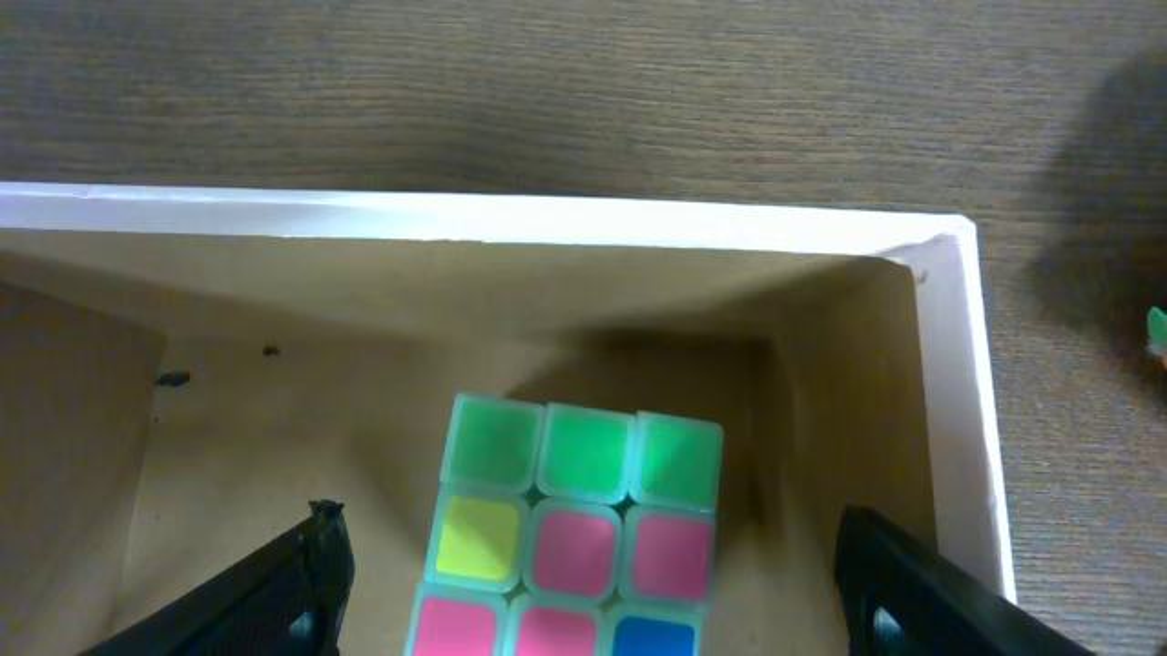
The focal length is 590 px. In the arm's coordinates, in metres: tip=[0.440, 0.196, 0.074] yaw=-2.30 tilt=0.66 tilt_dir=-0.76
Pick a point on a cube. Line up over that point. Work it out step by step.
Cube: at (586, 456)
Spot straight below the gripper: (575, 527)
Offset right in the picture ≈ 0.002 m
Offset up in the picture ≈ 0.014 m
Picture right, in the arm's axes = (cos(yaw), sin(yaw)) = (cos(-2.30), sin(-2.30)) = (-0.666, -0.746)
Picture up, in the arm's axes = (-sin(yaw), cos(yaw)) = (0.746, -0.666)
Move = offset right · picture right + offset up · picture up = 0.002 · (-0.666, -0.746) + 0.014 · (0.746, -0.666) = (0.009, -0.011) m
Goal = tip + move = (0.440, 0.196) + (0.009, -0.011) = (0.449, 0.185) m
Length of the move = √(0.009² + (-0.011)²) = 0.014 m
Lined up already (within 0.02 m)? 0.014 < 0.02, so yes
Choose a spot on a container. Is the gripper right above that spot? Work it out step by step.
Container: at (788, 297)
Spot straight below the gripper: (575, 527)
Offset right in the picture ≈ 0.044 m
Offset up in the picture ≈ 0.046 m
Picture right, in the arm's axes = (cos(yaw), sin(yaw)) = (cos(-2.30), sin(-2.30)) = (-0.666, -0.746)
Picture up, in the arm's axes = (-sin(yaw), cos(yaw)) = (0.746, -0.666)
Move = offset right · picture right + offset up · picture up = 0.044 · (-0.666, -0.746) + 0.046 · (0.746, -0.666) = (0.005, -0.063) m
Goal = tip + move = (0.440, 0.196) + (0.005, -0.063) = (0.445, 0.133) m
Length of the move = √(0.005² + (-0.063)²) = 0.063 m
Lined up (within 0.02 m)? 0.063 ≥ 0.02, so no
